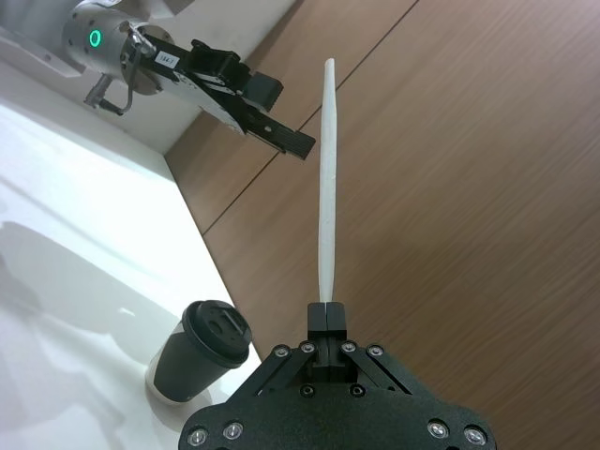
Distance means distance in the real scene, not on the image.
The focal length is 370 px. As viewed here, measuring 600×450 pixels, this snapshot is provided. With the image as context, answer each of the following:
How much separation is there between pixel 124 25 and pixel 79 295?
0.307 m

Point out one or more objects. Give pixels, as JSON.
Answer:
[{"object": "straw", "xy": [324, 179]}]

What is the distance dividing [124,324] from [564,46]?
2.277 ft

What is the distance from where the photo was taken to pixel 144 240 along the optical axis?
630 mm

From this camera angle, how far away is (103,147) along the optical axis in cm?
78.4

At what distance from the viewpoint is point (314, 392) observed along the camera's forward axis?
117mm

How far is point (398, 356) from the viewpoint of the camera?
500mm

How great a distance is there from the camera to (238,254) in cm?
74.6

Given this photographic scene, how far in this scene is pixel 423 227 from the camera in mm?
543

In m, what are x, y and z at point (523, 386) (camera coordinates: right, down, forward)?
(0.249, 0.181, 0.410)

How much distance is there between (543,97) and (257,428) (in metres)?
0.576

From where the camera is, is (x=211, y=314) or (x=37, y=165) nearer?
(x=211, y=314)

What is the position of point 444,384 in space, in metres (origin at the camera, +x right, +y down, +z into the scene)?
(0.178, 0.199, 0.455)

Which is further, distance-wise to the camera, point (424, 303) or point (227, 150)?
point (227, 150)

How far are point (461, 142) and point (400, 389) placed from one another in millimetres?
500

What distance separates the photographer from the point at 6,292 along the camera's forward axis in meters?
0.367

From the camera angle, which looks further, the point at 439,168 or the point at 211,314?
the point at 439,168

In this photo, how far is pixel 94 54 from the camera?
11.73 inches
